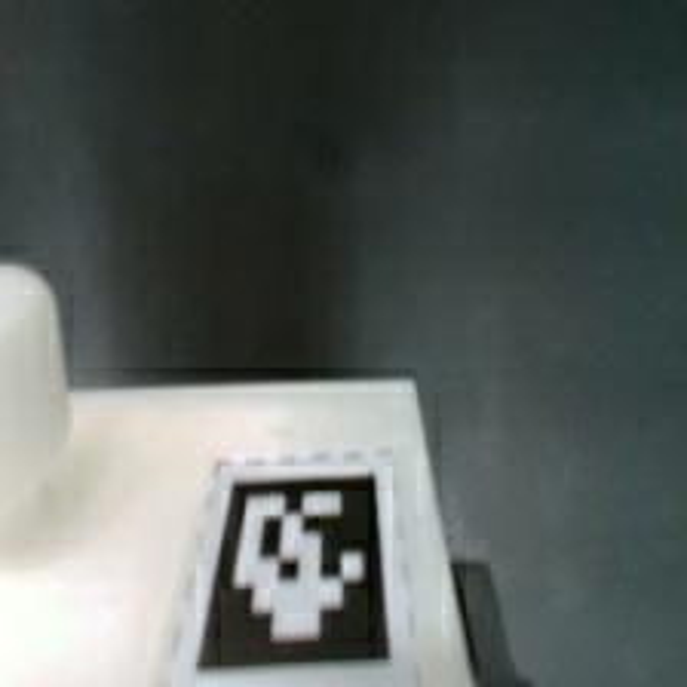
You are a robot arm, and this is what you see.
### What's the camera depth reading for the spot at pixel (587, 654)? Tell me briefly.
Somewhere near 0.157 m.

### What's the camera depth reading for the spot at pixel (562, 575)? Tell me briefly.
Somewhere near 0.151 m.

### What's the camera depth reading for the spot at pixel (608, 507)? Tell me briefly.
Somewhere near 0.146 m.

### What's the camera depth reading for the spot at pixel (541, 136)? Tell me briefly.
Somewhere near 0.125 m.

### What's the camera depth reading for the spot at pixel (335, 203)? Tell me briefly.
Somewhere near 0.129 m.

